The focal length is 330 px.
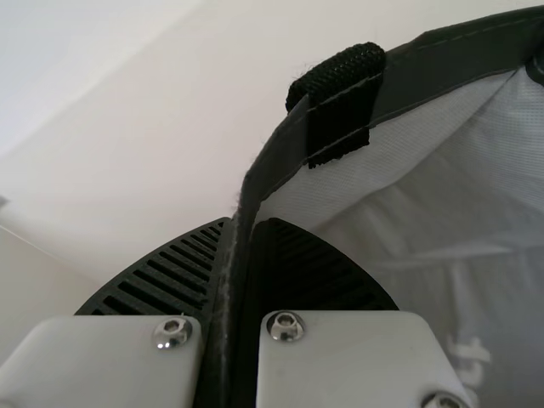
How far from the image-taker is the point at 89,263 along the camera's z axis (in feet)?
2.147

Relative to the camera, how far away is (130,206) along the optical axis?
0.541 metres

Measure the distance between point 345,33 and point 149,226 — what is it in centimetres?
42.8

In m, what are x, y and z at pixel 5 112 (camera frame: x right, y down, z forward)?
(-0.356, -0.115, 0.439)

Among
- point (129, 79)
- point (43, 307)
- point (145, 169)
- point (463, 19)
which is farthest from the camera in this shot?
point (43, 307)

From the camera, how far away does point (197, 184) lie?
49.7cm

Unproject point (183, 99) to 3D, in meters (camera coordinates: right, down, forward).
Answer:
(-0.109, -0.121, 0.406)

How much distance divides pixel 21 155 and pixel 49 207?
10.6 centimetres

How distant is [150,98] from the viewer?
40.8cm

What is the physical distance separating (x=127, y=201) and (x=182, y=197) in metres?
0.096

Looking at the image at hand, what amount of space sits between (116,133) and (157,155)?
2.35 inches

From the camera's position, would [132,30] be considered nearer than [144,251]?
Yes

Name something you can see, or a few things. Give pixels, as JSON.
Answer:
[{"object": "bag", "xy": [458, 76]}]

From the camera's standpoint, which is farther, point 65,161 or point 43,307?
point 43,307

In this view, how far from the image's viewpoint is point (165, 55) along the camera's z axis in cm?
37.1

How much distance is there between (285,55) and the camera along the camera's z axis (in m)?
0.359

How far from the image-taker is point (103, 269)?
66.9cm

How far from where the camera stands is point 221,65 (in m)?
0.373
